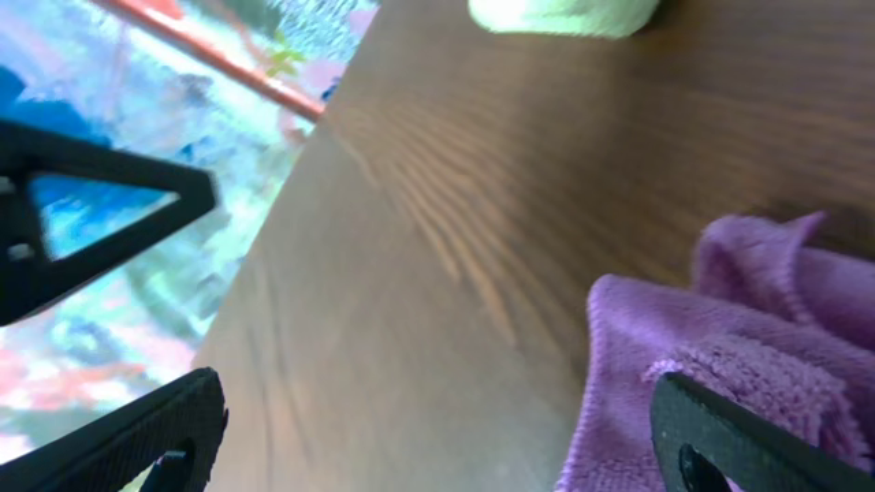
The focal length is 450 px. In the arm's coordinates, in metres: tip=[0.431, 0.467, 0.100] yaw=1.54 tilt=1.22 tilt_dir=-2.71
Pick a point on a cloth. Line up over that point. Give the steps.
Cloth: pixel (779, 291)
Where the gripper would land: (628, 443)
Gap right in the image ≈ 0.052 m
Gap up in the image ≈ 0.035 m
Image right, in the arm's axes = (cos(yaw), sin(yaw)) = (cos(1.54), sin(1.54)) = (0.031, 1.000)
Image up, in the arm's axes = (-sin(yaw), cos(yaw)) = (-1.000, 0.031)
Move = gap right · image right + gap up · image up = 0.052 · (0.031, 1.000) + 0.035 · (-1.000, 0.031) = (-0.033, 0.053) m
Goal = tip + move = (0.431, 0.467) + (-0.033, 0.053) = (0.398, 0.520) m
Length of the move = √((-0.033)² + 0.053²) = 0.062 m
Lined up already (within 0.02 m)? 0.062 ≥ 0.02, so no
